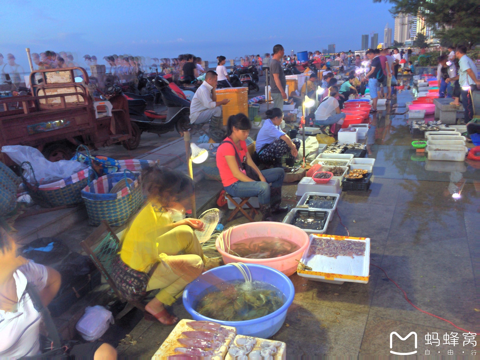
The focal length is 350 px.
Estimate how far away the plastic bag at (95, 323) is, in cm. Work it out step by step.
Edge pixels: (109, 310), (83, 338)
Actual span ≈ 30.1 cm
Span in pixels = √((109 − 83)² + (338 − 310)²) = 38 px
Depth = focal length × actual span ÷ span in pixels = 350 × 30.1 ÷ 38 = 277.2 cm
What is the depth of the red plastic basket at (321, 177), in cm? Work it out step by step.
Edge pixels: (312, 176), (332, 176)
Actual span ≈ 30.1 cm
Span in pixels = 332 − 312 = 20 px
Depth = focal length × actual span ÷ span in pixels = 350 × 30.1 ÷ 20 = 526.8 cm
